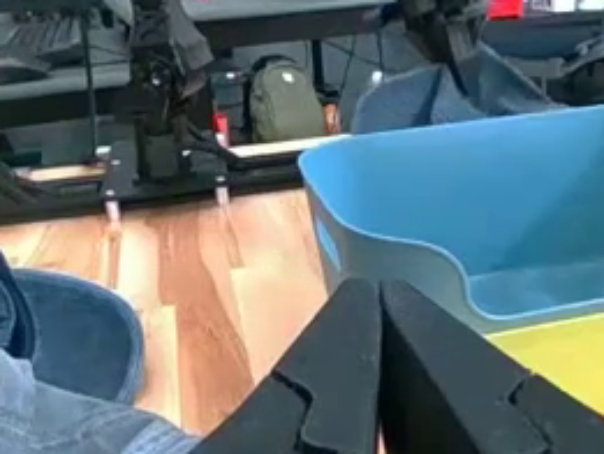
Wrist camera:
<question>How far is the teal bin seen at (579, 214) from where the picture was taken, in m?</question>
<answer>approx. 0.551 meters</answer>
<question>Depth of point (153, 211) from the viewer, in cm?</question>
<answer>approx. 74.7 centimeters</answer>
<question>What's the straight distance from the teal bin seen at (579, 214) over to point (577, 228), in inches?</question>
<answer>approx. 0.4 inches</answer>
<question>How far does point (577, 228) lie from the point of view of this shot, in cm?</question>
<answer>approx. 55.3 centimeters</answer>
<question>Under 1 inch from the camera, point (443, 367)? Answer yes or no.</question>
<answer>no</answer>
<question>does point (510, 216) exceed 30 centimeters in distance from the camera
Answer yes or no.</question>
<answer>yes</answer>
